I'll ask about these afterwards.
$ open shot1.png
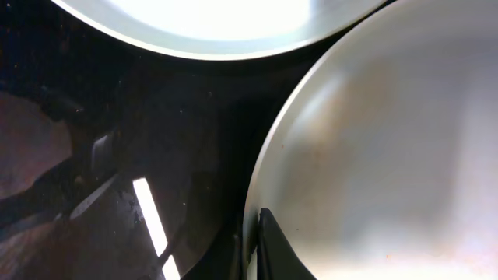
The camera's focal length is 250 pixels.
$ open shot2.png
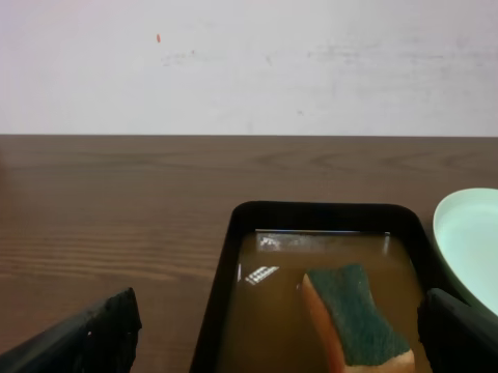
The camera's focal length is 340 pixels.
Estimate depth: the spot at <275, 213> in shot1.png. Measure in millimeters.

109 millimeters

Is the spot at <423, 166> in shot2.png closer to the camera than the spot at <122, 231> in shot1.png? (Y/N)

N

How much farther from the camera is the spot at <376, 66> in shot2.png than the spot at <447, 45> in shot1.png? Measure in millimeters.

419 millimeters

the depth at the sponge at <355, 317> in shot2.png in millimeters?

230 millimeters

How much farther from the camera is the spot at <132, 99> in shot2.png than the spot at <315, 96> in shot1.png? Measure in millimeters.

494 millimeters

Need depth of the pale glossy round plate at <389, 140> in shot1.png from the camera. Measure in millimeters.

113 millimeters

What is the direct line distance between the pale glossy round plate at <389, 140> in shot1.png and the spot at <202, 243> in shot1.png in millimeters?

97 millimeters

